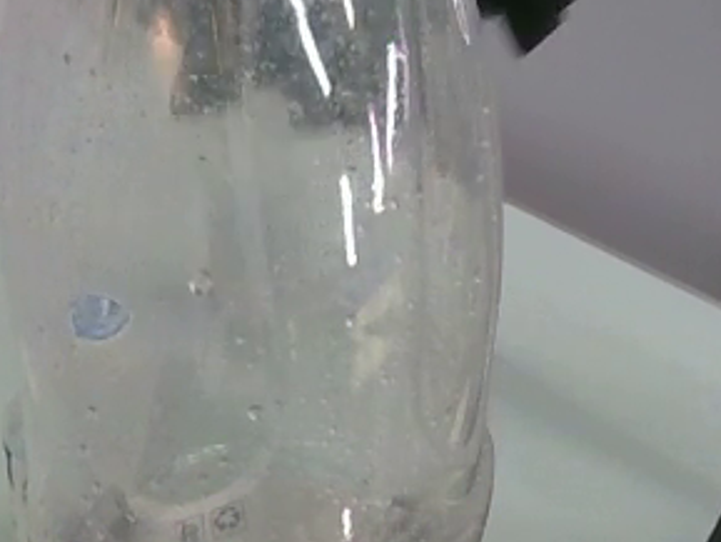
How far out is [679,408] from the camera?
0.666 m

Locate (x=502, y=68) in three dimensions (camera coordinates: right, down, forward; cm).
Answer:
(11.3, -16.1, 83.3)

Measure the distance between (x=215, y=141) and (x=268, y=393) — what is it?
0.023 meters

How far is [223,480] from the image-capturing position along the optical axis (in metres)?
0.088

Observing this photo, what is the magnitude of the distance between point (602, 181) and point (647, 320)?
0.488ft

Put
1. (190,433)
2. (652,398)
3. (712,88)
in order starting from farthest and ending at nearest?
1. (712,88)
2. (652,398)
3. (190,433)

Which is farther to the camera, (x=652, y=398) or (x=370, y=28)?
(x=652, y=398)

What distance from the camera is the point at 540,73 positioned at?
817 mm

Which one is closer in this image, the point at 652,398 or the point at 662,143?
the point at 652,398

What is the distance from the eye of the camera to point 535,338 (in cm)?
69.5

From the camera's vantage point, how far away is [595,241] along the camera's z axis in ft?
2.806

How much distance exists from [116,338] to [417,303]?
2.8cm

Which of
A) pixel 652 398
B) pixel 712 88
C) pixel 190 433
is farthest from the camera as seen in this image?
pixel 712 88

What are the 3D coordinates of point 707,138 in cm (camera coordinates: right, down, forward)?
(25.7, -9.6, 77.1)

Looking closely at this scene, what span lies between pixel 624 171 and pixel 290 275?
0.763m

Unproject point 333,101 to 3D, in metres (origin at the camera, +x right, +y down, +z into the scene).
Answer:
(-0.003, -0.015, 0.090)

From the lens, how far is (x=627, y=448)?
24.86 inches

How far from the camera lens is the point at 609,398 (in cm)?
66.3

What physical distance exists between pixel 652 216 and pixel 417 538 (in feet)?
2.510

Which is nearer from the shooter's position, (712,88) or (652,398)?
(652,398)

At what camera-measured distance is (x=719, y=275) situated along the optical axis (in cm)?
81.5

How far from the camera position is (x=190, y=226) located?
0.294ft

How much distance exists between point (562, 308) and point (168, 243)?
65.8cm
